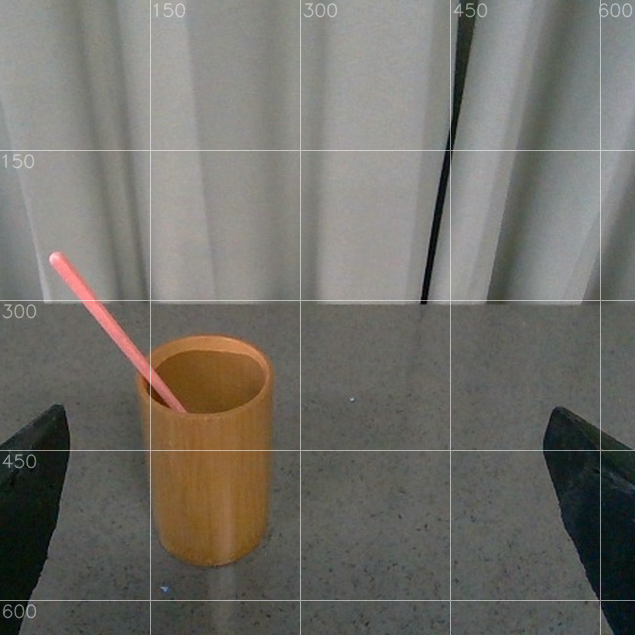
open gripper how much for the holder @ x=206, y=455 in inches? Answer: 3.0
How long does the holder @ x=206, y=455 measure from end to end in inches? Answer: 5.8
